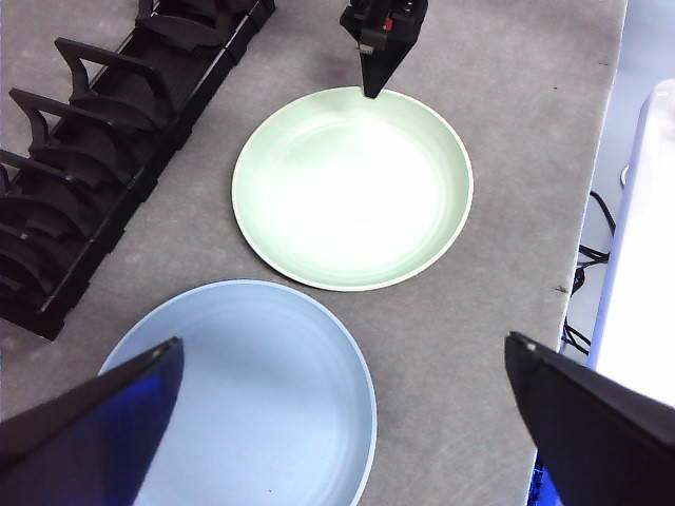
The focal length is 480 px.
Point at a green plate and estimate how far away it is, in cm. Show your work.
Location: (352, 185)
Edge pixels: (232, 189), (471, 189)
Apparent size = 471 - 232 = 239 px
Real size ~ 20.1 cm
Distance = focal length * real size / apparent size = 480 * 20.1 / 239 = 40.4 cm
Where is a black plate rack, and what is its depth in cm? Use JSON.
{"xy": [92, 168], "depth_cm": 41.7}
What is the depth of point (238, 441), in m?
0.33
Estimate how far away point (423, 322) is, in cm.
36.7
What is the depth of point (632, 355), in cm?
35.1
